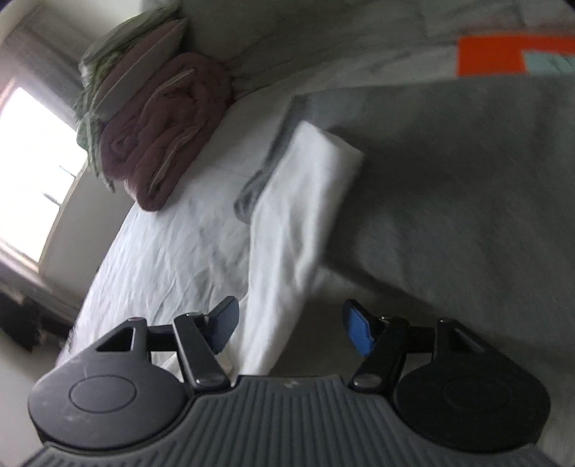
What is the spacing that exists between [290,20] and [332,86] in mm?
219

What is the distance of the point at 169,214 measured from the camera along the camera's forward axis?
0.602 m

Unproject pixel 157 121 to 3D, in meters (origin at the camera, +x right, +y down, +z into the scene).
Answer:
(-0.401, -0.356, 0.686)

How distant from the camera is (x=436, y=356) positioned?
0.063m

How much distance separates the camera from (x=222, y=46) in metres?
0.600

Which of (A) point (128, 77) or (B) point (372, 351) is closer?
(B) point (372, 351)

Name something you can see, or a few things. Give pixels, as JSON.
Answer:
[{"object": "free sleeve cuff", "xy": [316, 169]}]

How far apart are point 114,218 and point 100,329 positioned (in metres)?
1.803

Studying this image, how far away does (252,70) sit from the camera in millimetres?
616

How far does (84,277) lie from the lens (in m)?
2.012

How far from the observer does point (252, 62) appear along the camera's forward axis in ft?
1.944

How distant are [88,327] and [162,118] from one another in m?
0.828

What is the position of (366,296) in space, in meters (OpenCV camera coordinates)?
(0.054, 0.041, 0.178)

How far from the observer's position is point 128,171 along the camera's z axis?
71.3cm

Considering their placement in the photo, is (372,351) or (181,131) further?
(181,131)

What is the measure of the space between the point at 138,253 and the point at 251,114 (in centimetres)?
47.2

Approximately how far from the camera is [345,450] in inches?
1.43

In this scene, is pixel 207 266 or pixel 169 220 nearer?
pixel 207 266
